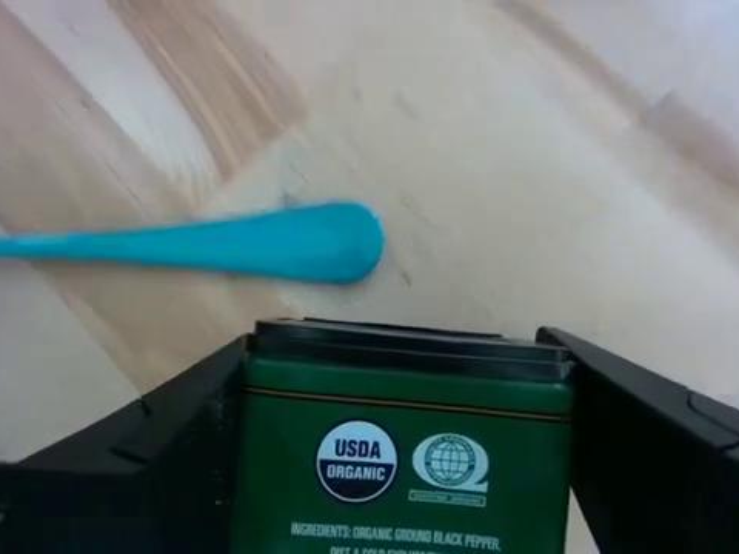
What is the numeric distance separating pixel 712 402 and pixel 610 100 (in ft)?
0.281

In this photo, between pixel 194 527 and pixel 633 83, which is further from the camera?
pixel 633 83

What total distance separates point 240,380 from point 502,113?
0.095m

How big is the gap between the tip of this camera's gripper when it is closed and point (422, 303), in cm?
2.2

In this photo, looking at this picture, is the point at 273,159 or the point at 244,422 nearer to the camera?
the point at 244,422

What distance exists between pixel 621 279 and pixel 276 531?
9.9cm

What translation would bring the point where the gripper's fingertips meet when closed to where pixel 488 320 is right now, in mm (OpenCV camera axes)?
(21, -7, 17)

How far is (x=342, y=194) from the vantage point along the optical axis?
0.132m

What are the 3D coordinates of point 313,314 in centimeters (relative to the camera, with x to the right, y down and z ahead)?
(-1.4, 1.0, 12.9)

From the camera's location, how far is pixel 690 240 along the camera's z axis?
12.6cm

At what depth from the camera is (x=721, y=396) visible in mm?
122

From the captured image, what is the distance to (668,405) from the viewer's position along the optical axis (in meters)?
0.075

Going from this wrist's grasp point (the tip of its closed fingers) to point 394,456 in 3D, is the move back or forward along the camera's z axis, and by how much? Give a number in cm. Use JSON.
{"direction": "back", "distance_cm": 2.8}

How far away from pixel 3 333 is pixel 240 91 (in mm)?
92

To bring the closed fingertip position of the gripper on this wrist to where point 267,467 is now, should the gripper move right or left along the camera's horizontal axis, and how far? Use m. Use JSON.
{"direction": "left", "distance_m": 0.026}

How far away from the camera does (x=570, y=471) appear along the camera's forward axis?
0.269 feet

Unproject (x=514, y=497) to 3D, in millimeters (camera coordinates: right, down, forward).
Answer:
(24, 36, 81)

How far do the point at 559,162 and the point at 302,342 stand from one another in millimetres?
86

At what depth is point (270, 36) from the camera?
0.452 ft

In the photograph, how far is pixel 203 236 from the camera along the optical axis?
12.9 cm

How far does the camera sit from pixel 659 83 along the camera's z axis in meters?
0.131

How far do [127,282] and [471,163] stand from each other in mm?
96

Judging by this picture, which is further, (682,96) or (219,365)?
(682,96)

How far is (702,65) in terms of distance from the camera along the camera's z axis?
131 millimetres

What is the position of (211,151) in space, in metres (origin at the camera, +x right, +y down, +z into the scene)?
(-0.043, -0.034, 0.135)
